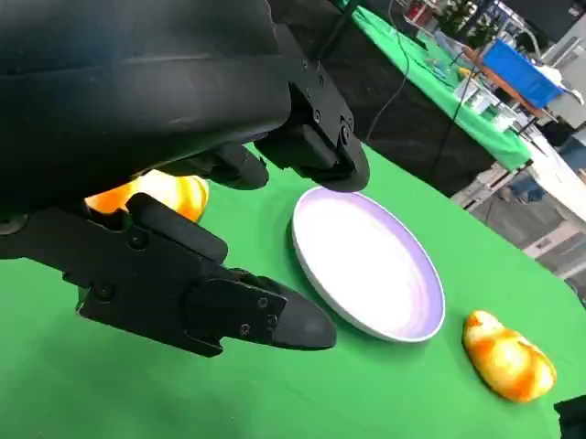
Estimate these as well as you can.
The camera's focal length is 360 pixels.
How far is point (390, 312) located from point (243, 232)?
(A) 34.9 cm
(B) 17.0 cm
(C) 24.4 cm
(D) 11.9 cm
B
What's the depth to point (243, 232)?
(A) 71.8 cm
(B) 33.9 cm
B
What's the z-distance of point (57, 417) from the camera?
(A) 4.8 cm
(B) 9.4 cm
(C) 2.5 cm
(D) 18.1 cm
D
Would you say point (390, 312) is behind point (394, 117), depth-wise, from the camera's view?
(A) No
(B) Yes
A
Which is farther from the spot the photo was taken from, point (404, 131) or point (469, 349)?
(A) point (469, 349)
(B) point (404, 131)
B
